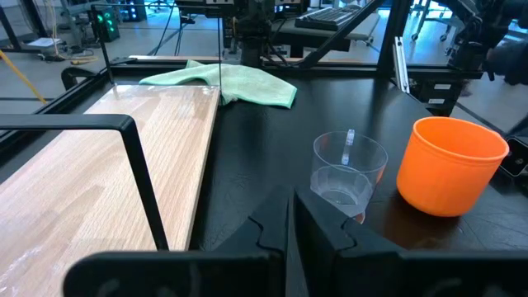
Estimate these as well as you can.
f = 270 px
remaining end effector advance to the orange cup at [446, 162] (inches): 5.6
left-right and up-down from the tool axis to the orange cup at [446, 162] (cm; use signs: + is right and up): [16.5, -4.2]
